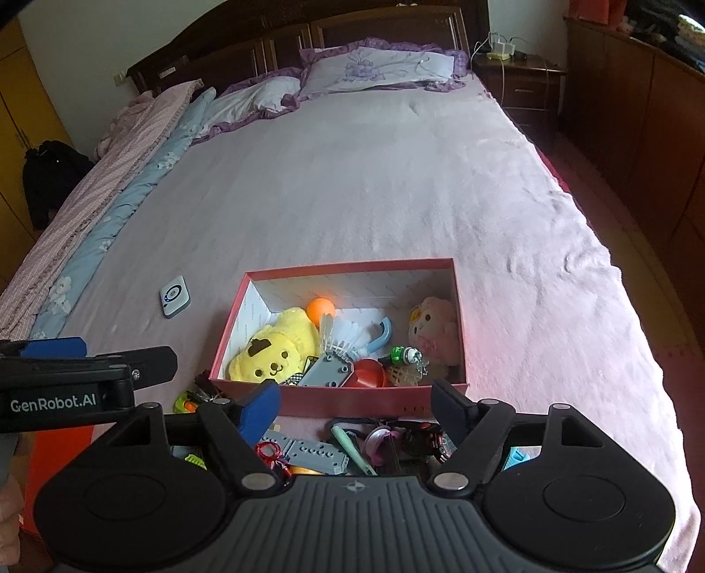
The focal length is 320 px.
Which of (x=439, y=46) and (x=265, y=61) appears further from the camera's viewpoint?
(x=265, y=61)

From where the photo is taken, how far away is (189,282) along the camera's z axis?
0.605 m

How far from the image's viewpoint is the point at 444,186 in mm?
636

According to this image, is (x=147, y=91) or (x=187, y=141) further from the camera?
(x=147, y=91)

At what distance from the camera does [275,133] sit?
39.76 inches

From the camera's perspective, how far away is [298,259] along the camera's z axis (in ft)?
1.901

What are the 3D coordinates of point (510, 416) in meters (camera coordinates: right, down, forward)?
(0.043, 0.030, 0.082)

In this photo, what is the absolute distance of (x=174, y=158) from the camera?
44.46 inches

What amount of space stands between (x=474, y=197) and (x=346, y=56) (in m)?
1.176

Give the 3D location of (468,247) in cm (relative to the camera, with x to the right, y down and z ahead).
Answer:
(18.7, -10.1, 51.9)

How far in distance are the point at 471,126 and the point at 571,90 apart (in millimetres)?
1164

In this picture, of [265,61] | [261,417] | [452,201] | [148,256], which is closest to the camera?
[261,417]

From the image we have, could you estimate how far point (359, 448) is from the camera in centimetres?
34.8

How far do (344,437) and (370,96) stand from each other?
3.997ft

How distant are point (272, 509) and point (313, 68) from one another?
66.55 inches

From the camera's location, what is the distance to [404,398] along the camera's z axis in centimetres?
31.1

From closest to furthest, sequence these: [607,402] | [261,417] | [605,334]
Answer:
1. [261,417]
2. [607,402]
3. [605,334]

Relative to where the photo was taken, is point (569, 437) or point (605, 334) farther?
point (605, 334)

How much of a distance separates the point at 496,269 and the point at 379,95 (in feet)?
3.229

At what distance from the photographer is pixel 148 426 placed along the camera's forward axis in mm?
74

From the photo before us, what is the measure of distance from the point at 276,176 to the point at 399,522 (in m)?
0.872

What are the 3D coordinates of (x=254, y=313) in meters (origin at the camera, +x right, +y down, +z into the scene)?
(-0.145, 0.008, 0.458)

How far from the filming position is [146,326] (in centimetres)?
55.5
